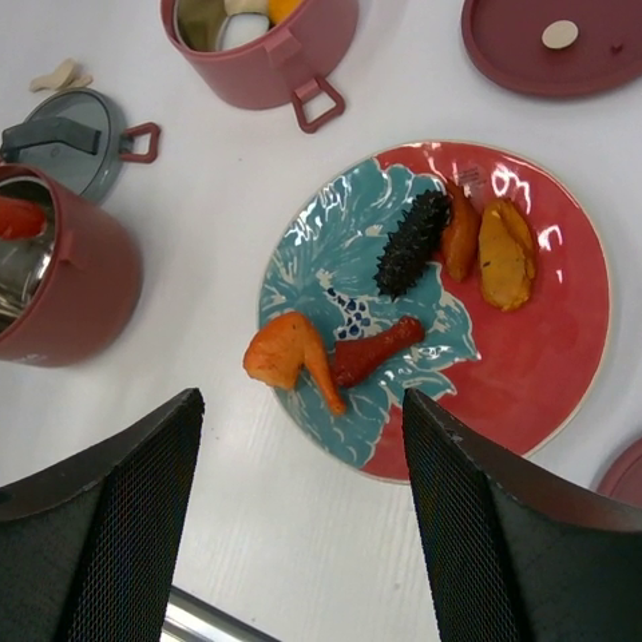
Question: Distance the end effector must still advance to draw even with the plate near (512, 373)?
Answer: 90 millimeters

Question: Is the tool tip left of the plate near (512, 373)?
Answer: Yep

